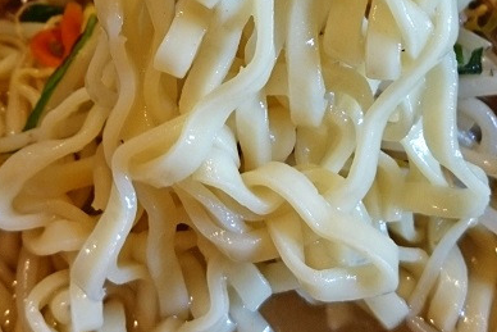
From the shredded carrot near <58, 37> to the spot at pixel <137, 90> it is 2.7 in.
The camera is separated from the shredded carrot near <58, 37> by 12.9 in.
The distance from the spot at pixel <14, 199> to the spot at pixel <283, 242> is 2.7 in.
